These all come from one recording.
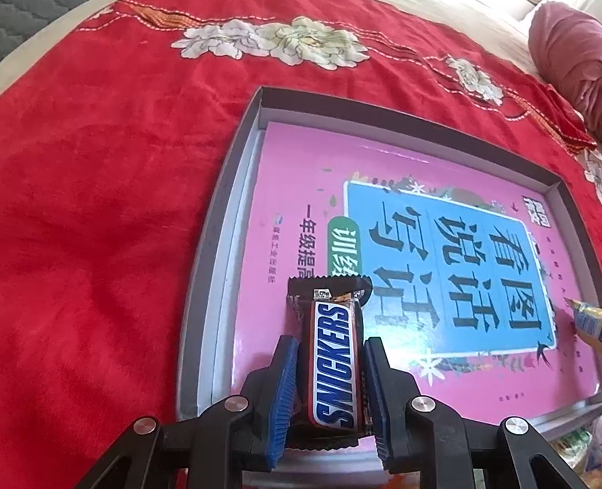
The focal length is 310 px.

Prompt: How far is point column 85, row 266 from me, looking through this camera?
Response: 145 mm

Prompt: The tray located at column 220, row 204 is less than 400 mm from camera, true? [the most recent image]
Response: yes

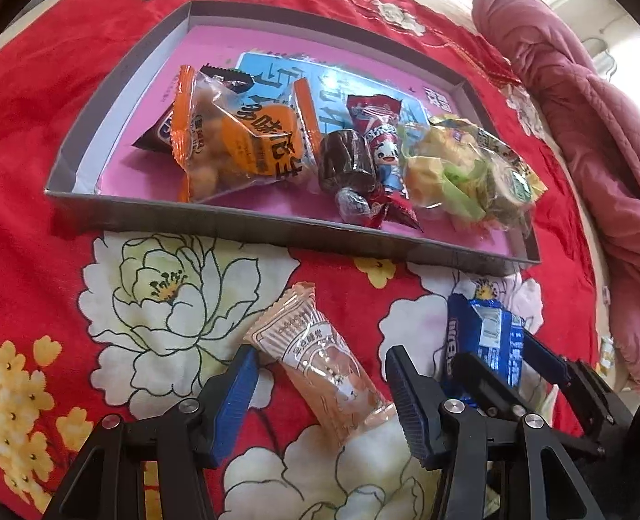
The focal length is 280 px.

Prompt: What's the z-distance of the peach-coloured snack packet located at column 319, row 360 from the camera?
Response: 109 mm

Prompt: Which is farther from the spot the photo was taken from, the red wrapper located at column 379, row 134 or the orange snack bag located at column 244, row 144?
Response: the red wrapper

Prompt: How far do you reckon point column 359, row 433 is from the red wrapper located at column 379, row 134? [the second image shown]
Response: 154 mm

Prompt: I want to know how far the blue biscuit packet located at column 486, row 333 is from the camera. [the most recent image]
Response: 140 mm

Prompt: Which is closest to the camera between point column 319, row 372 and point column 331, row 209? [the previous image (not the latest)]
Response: point column 319, row 372

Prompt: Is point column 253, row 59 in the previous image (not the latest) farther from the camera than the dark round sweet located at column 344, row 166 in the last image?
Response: yes

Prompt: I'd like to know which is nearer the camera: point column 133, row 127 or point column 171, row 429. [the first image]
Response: point column 171, row 429

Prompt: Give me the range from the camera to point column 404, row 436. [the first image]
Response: 64 mm

